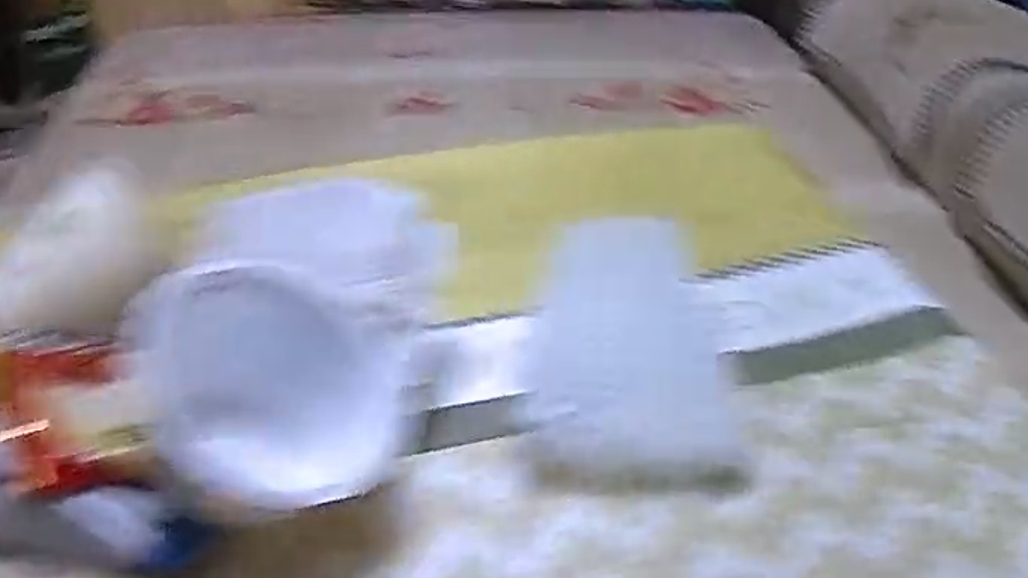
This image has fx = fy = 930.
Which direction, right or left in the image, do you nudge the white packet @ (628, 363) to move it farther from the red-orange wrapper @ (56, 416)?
right
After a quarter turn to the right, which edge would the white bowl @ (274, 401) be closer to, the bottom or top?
top
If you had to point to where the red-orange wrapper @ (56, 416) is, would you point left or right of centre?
left
